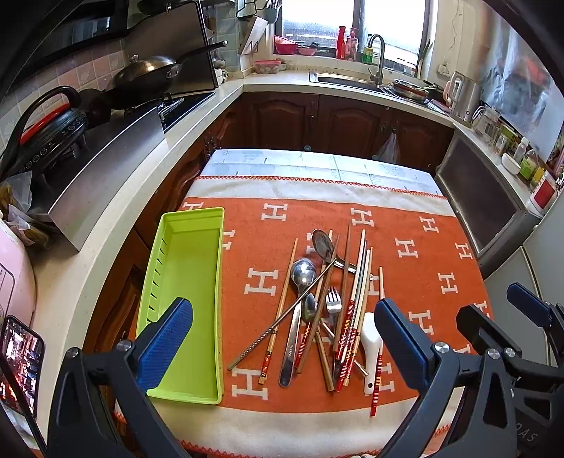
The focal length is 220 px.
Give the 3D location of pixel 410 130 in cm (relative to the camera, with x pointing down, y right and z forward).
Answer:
(-54.8, 65.1, 84.9)

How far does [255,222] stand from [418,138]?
1.021 meters

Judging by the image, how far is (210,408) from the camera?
0.207m

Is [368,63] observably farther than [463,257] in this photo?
Yes

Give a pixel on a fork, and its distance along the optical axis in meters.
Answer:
(333,303), 0.288 meters

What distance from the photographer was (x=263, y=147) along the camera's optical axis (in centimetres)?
104.4

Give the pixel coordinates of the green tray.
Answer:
(198,280)

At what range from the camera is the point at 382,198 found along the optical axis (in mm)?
450

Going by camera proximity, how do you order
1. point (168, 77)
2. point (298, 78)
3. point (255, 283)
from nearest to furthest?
1. point (255, 283)
2. point (168, 77)
3. point (298, 78)

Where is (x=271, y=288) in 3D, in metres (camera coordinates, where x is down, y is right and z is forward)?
(0.073, -0.013, 0.319)

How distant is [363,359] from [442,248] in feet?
0.971

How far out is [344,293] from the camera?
0.303 m

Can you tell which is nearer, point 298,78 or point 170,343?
point 170,343

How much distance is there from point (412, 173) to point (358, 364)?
0.553 m

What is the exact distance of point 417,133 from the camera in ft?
2.790

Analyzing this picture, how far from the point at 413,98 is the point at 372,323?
1221mm

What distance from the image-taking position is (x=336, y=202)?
436 millimetres

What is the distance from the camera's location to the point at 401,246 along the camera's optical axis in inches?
14.57

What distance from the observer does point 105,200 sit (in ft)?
0.943
